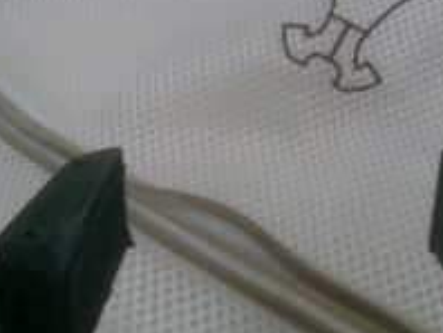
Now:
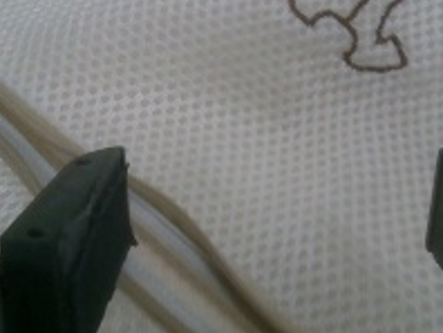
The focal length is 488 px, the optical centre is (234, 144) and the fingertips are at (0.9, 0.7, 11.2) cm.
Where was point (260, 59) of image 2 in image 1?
[272, 96]
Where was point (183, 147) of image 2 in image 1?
[227, 172]
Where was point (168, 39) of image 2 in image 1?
[201, 94]
